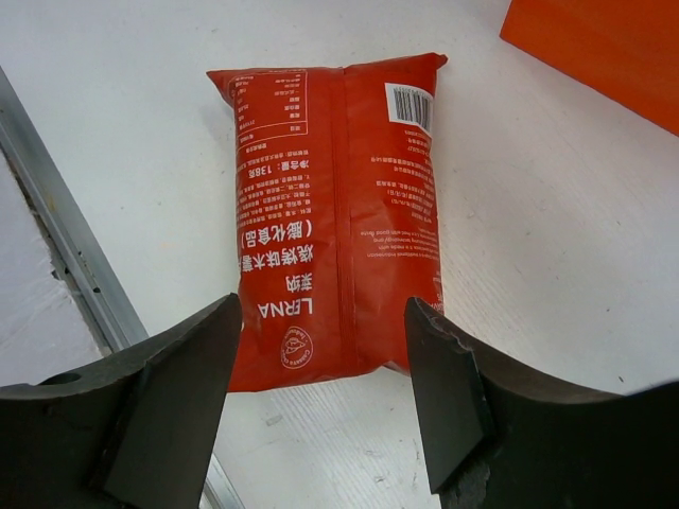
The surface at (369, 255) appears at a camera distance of 25.5 cm.
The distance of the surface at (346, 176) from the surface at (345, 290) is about 7.2 cm.
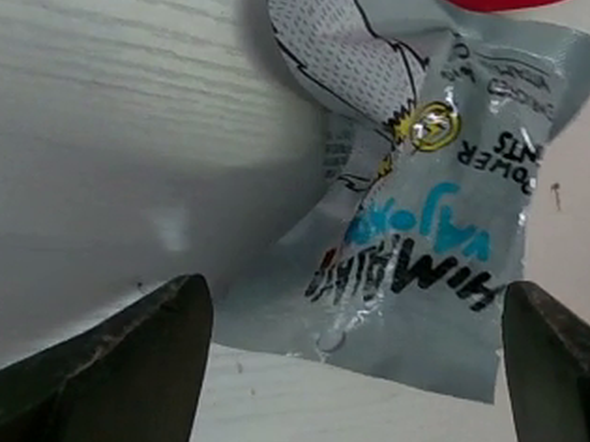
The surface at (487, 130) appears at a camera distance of 15.3 cm.
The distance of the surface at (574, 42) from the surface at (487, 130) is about 4.0 cm.
